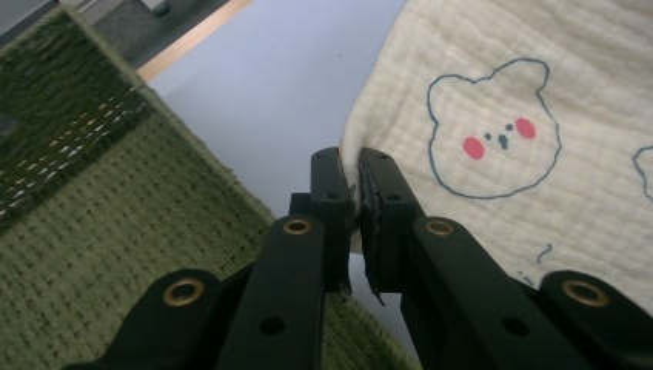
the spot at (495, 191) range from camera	189 mm
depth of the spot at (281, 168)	309 mm
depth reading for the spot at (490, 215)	189 mm
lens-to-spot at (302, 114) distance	327 mm
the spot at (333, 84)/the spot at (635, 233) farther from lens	The spot at (333, 84)
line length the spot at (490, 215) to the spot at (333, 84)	208 mm
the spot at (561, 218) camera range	199 mm
